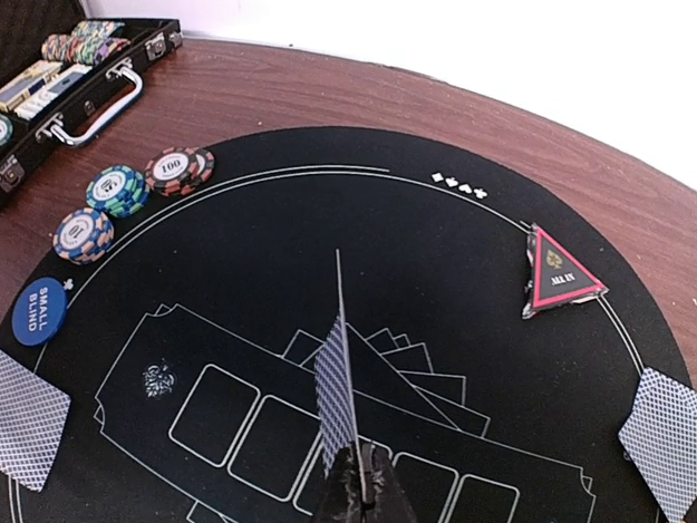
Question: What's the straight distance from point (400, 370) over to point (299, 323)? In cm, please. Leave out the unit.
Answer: 5.9

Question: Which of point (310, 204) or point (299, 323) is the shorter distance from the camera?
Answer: point (299, 323)

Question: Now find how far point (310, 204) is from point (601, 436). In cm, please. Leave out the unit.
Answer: 23.0

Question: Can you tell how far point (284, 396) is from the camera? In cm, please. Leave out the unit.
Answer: 17.9

